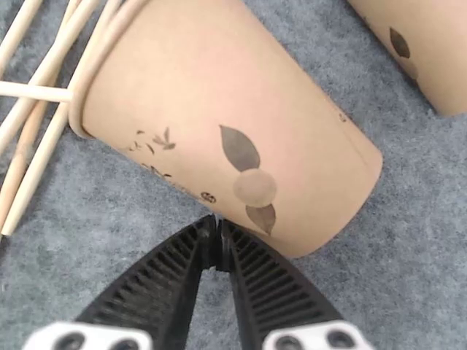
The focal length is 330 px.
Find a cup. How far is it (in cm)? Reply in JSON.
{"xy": [225, 132], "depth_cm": 10.2}
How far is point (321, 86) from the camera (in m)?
0.17
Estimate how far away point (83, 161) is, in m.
0.14
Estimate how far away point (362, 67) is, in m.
0.17
